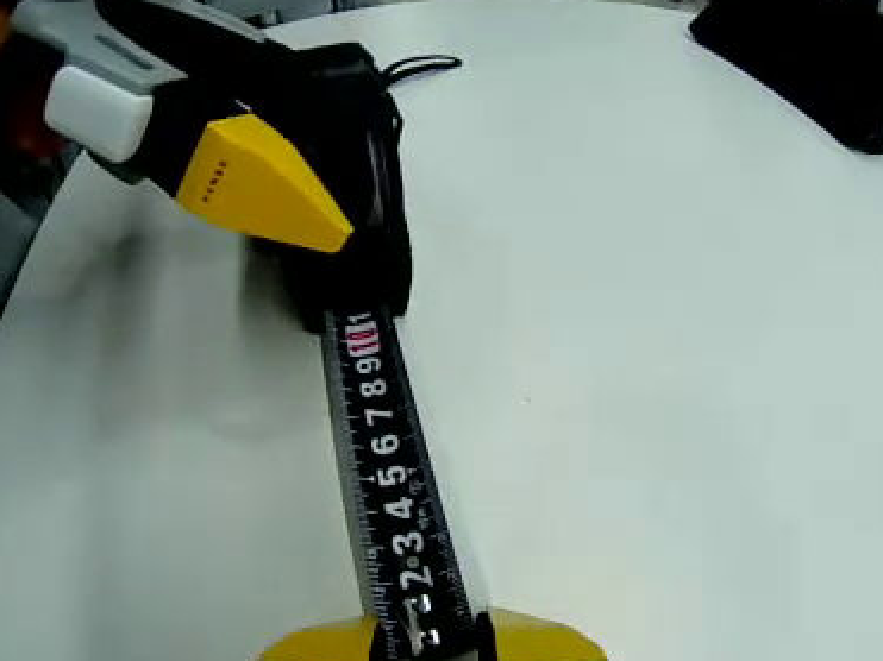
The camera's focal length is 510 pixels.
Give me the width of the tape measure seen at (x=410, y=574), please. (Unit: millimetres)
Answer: 24 millimetres.
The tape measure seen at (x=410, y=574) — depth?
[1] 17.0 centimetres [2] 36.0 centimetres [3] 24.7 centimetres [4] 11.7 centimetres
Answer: 4
